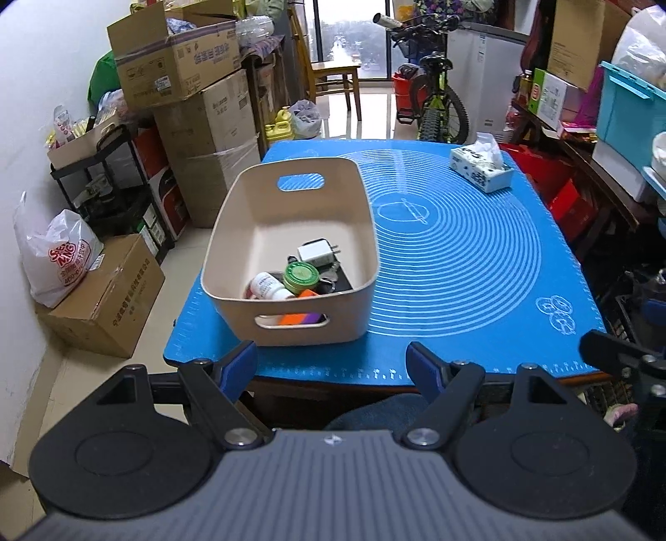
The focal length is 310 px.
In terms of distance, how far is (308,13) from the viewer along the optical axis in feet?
7.534

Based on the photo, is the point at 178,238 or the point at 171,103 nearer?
the point at 171,103

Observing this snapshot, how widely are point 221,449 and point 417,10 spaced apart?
2.484 meters

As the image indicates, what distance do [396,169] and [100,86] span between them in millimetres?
1335

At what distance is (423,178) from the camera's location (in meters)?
0.667

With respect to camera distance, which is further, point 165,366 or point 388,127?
point 388,127

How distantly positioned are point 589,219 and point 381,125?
166.7cm

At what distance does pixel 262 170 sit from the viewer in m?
0.510

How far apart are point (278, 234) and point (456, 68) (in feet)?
5.929

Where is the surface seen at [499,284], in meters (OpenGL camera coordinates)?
(0.261, -0.021, -0.446)

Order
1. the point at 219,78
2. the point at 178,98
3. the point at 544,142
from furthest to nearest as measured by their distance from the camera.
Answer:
1. the point at 544,142
2. the point at 219,78
3. the point at 178,98

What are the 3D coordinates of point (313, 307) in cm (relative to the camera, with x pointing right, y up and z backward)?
(-2.2, -3.7, -31.3)

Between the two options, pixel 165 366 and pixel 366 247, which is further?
pixel 165 366

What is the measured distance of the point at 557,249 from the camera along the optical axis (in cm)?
49.1

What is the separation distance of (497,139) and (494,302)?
4.959 ft

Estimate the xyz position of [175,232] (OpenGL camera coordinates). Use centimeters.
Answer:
(-73.1, 18.0, -127.8)

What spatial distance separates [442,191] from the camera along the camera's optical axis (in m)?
0.629

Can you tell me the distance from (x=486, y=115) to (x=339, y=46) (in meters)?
2.103

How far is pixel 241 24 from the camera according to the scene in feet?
3.290

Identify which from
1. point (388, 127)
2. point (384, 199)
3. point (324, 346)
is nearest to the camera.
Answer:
point (324, 346)

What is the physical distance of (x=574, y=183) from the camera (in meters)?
0.846

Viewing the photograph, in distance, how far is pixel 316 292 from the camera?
16.98 inches

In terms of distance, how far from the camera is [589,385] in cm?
32.3
